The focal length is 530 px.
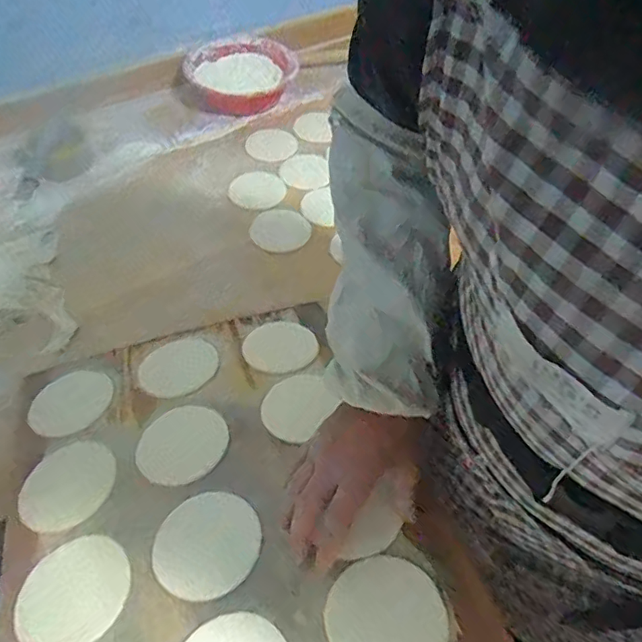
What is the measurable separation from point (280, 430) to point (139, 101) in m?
0.697

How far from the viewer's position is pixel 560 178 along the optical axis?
0.576 ft

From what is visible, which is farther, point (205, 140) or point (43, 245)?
point (205, 140)

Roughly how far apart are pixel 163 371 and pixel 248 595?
0.934ft

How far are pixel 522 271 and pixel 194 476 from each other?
0.420 metres

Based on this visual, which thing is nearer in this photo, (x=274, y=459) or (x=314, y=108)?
(x=274, y=459)

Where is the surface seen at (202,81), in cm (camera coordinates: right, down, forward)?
(-21.6, -43.7, 95.7)

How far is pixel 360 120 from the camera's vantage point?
39.6 cm

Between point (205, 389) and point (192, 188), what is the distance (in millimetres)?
413

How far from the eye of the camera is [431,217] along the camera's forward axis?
421 millimetres

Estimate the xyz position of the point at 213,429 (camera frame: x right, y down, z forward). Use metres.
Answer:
(-0.114, 0.116, 0.561)

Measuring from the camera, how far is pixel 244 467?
528 millimetres

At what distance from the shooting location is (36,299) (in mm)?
696

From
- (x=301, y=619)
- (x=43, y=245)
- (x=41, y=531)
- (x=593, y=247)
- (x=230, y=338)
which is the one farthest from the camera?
(x=43, y=245)

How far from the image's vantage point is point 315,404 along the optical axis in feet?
1.884

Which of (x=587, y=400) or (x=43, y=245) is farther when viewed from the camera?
(x=43, y=245)

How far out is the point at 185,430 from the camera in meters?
0.559

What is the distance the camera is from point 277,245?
0.818 m

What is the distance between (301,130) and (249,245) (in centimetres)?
31.2

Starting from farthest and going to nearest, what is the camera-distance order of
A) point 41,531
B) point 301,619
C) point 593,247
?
1. point 41,531
2. point 301,619
3. point 593,247

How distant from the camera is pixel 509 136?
0.186 m

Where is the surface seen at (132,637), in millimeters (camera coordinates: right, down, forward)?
(-152, 254, 422)

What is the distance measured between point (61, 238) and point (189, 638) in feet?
1.948
